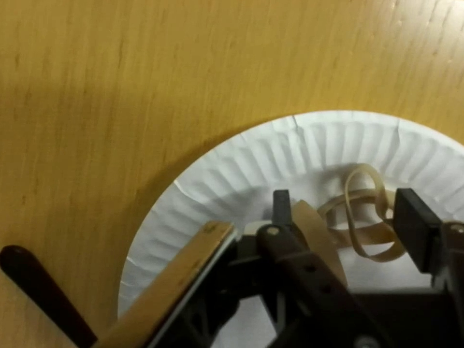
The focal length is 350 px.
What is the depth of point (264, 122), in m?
0.18
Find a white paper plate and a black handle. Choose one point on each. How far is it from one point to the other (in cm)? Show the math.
White paper plate: at (297, 152), depth ≈ 17.3 cm
Black handle: at (23, 268), depth ≈ 18.5 cm
Difference across the image ≈ 15.5 cm
Depth difference = 18.5 - 17.3 = 1.2 cm
Distance = sqrt(difference across the image^2 + depth difference^2) = sqrt(15.5^2 + 1.2^2) = 15.5 cm
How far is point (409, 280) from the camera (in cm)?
20.1
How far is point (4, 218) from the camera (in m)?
0.18
